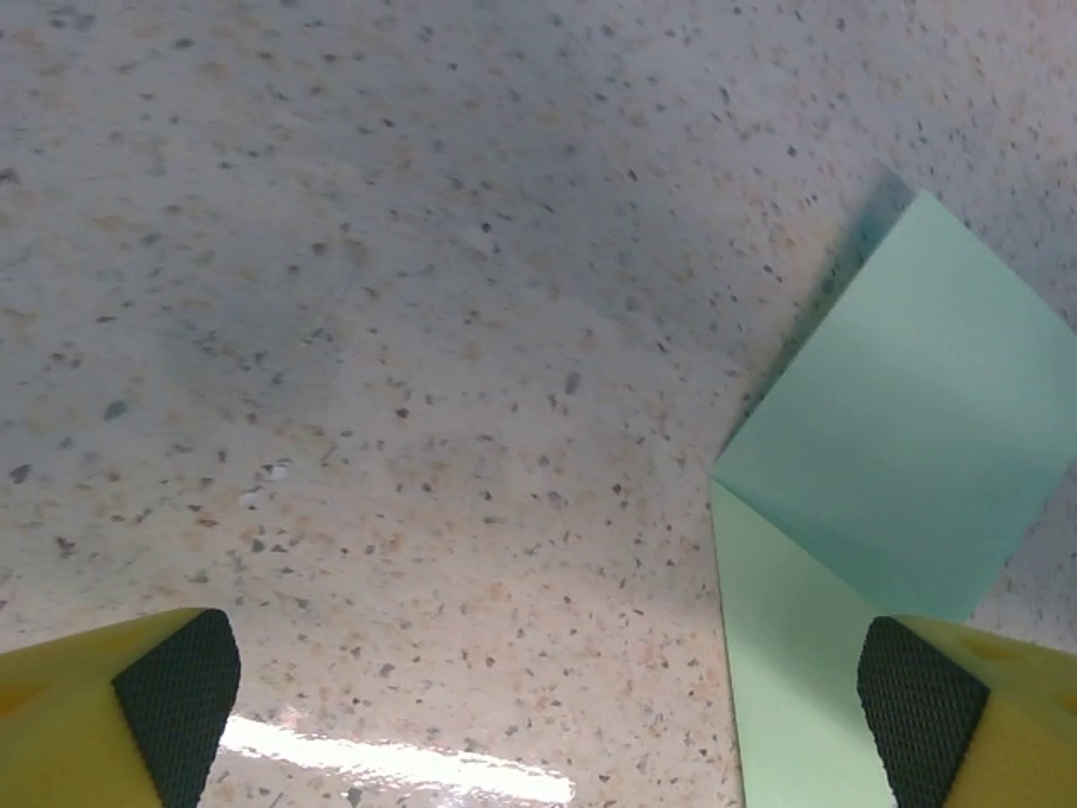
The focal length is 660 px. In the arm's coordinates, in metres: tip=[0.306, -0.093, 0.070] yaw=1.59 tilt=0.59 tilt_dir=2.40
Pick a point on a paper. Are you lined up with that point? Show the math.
Paper: pixel (875, 436)
Where the gripper would land: (436, 541)
Gap right in the image ~ 0.132 m
Gap up in the image ~ 0.018 m
Image right, in the arm's axes = (cos(yaw), sin(yaw)) = (cos(1.59), sin(1.59)) = (-0.019, 1.000)
Image up, in the arm's axes = (-sin(yaw), cos(yaw)) = (-1.000, -0.019)
Move = gap right * image right + gap up * image up = 0.132 * (-0.019, 1.000) + 0.018 * (-1.000, -0.019) = (-0.021, 0.132) m
Target = tip + move = (0.306, -0.093) + (-0.021, 0.132) = (0.285, 0.039) m
Distance to move = sqrt((-0.021)**2 + 0.132**2) = 0.134 m
Lined up (within 0.02 m)? 0.134 >= 0.02, so no
